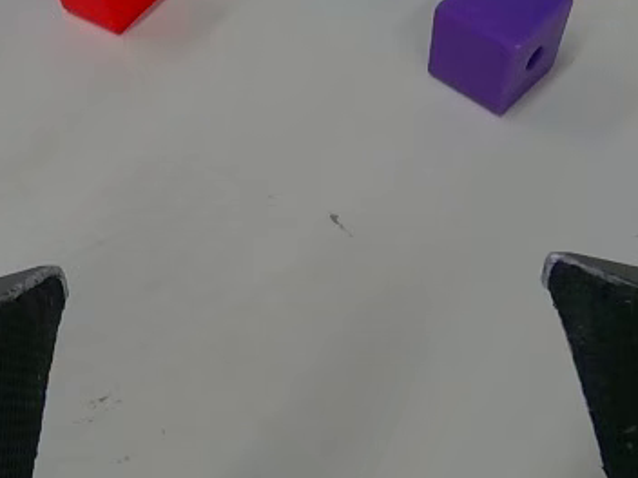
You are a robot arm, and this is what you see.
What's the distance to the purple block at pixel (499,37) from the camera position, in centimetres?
around 21.2 cm
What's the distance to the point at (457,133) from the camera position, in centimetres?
around 22.5 cm
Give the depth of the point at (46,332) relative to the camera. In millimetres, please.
around 93 mm
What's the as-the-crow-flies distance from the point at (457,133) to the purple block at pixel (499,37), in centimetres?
around 3.1 cm
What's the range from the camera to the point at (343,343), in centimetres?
around 18.2 cm
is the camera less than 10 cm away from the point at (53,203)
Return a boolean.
false
